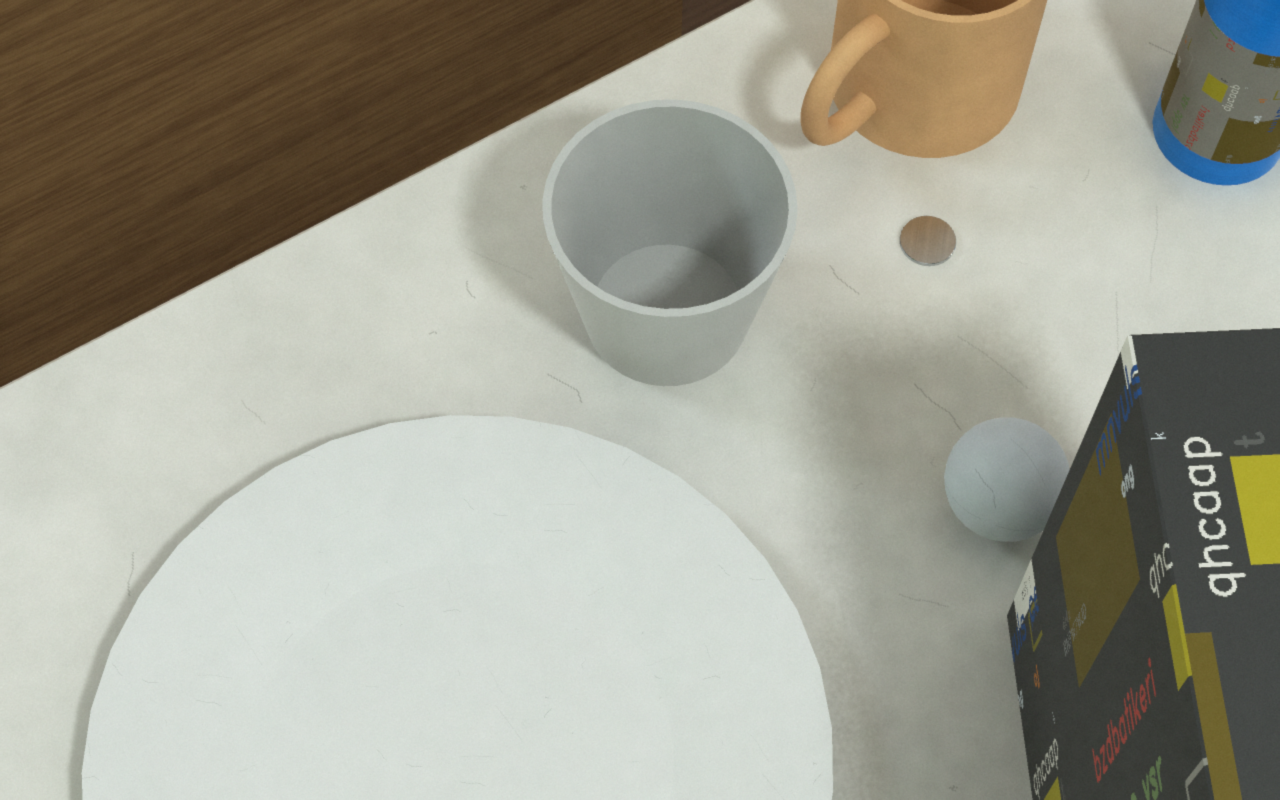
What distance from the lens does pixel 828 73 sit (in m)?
0.759

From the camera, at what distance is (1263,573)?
1.737 feet

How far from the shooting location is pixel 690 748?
71.3 centimetres

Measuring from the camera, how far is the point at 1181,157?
81.7cm

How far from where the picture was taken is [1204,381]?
21.79 inches

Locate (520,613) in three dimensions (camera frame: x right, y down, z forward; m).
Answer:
(-0.041, 0.073, 0.737)

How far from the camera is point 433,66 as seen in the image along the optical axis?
1.407m

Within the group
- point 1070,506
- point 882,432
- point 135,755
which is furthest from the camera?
point 882,432

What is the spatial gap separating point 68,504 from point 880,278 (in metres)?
0.305

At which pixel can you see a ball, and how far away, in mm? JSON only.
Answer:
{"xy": [1005, 478], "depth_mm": 720}

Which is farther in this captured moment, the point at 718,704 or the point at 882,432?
the point at 882,432

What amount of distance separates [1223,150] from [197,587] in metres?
0.405

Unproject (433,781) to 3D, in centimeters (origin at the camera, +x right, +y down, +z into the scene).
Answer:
(-6.8, 12.6, 71.0)

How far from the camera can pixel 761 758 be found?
706 mm

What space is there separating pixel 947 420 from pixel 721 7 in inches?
46.77

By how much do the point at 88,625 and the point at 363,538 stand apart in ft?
0.322

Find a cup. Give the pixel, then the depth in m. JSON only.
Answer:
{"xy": [669, 234], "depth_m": 0.799}

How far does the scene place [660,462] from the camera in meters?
0.767
